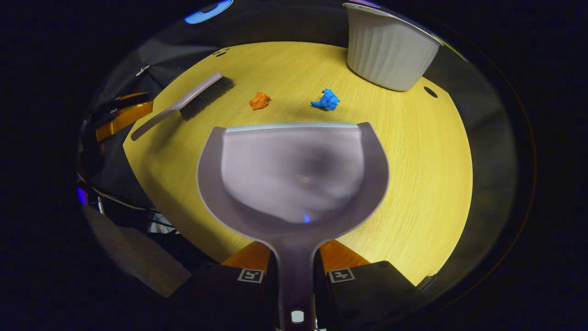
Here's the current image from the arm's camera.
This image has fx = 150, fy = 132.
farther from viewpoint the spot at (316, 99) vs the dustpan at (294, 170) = spot at (316, 99)
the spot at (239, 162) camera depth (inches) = 6.6
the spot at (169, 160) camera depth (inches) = 9.1
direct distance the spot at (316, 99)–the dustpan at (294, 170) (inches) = 6.6
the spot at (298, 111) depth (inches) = 9.2
